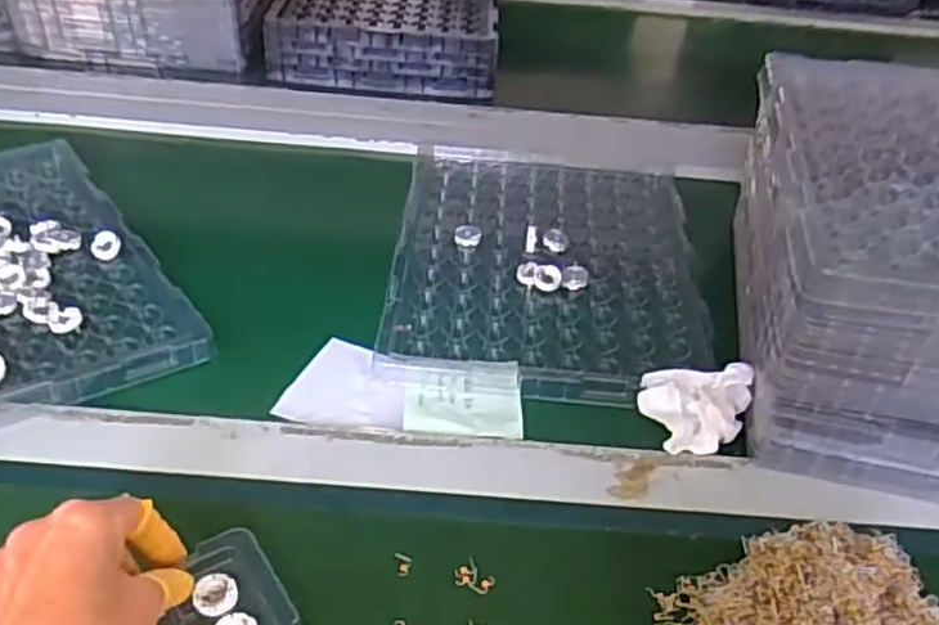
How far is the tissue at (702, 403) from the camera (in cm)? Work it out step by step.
Endpoints: (636, 401), (751, 401)
True size ≈ 7.9 cm
Apparent size = 751 - 636 = 115 px
Focal length ≈ 800 px
Distance from the camera = focal length * true size / apparent size = 800 * 7.9 / 115 = 55.0 cm
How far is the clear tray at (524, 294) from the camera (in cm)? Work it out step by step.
Endpoints: (375, 339), (714, 339)
True size ≈ 29.5 cm
Apparent size = 714 - 375 = 339 px
Distance from the camera = focal length * true size / apparent size = 800 * 29.5 / 339 = 69.6 cm
